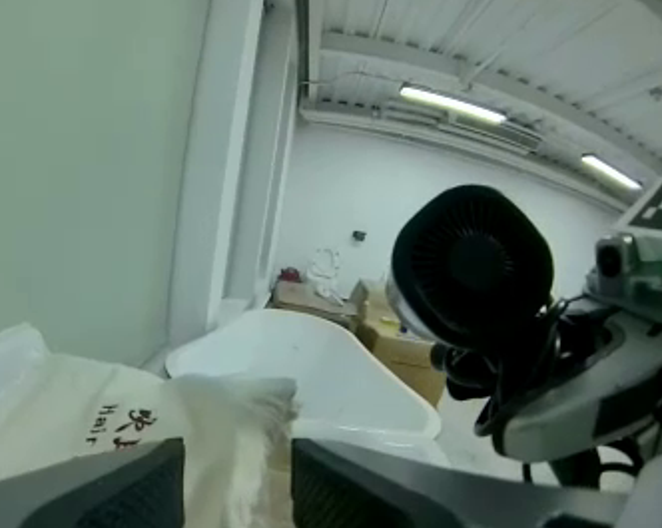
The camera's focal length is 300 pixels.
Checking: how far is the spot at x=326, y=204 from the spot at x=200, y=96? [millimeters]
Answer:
Around 3568 millimeters, point to point.
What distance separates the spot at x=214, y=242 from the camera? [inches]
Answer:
About 42.3 inches.
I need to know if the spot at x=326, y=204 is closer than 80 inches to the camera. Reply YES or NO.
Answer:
NO
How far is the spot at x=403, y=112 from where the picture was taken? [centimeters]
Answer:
Somewhere near 414.1 centimeters.
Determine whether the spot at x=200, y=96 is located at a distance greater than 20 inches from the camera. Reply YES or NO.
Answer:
YES
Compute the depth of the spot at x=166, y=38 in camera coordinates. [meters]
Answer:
Roughly 0.693 meters from the viewpoint.
